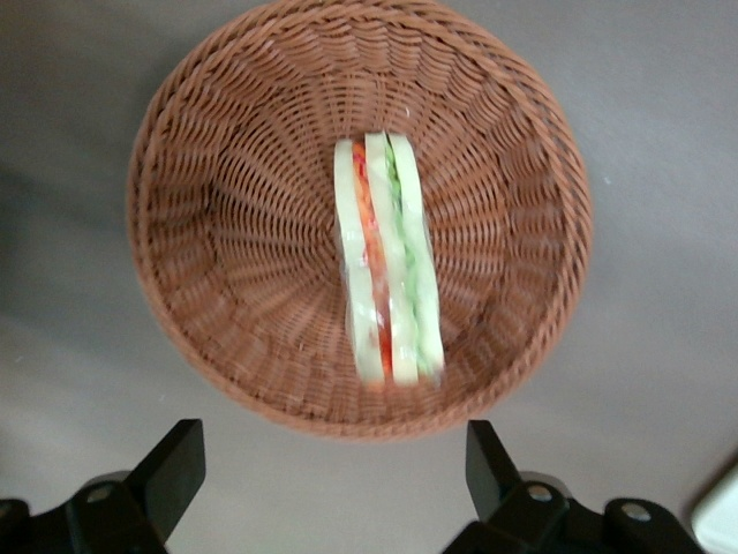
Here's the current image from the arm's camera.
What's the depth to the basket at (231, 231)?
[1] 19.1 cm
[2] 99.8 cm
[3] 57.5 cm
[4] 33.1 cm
4
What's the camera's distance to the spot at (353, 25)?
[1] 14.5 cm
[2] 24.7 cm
2
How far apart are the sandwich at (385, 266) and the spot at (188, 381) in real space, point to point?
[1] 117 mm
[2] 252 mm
2
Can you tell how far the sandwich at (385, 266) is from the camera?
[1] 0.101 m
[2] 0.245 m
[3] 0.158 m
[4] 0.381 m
2
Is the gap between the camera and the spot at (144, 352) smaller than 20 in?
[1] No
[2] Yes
2
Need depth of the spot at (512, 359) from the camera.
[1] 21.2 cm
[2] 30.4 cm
2
